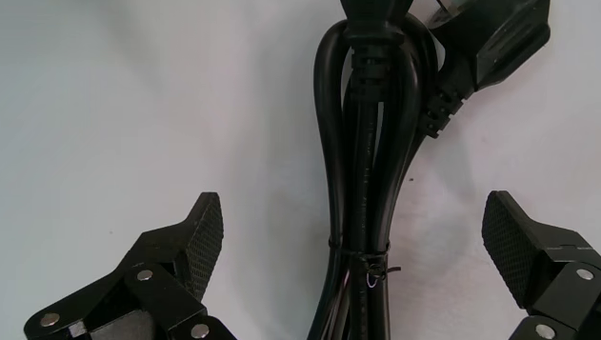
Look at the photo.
**Question:** Depth to the surface at x=490, y=126, please. Tell me briefly.
**Answer:** 157 millimeters from the camera.

**Question:** Depth to the surface at x=400, y=111, please. Tell me briefly.
**Answer:** 136 millimeters from the camera.

**Question:** Depth to the surface at x=202, y=100, please. Tell me briefly.
**Answer:** 190 millimeters from the camera.

**Question:** Depth to the surface at x=210, y=43, please. Tell me briefly.
**Answer:** 183 millimeters from the camera.

**Question:** Depth to the surface at x=540, y=337, please. Tell me briefly.
**Answer:** 77 millimeters from the camera.

**Question:** Depth to the surface at x=416, y=269, please. Tell me briefly.
**Answer:** 178 millimeters from the camera.

**Question:** Looking at this photo, what's the depth of the surface at x=474, y=46? Tell me briefly.
**Answer:** Around 124 millimeters.

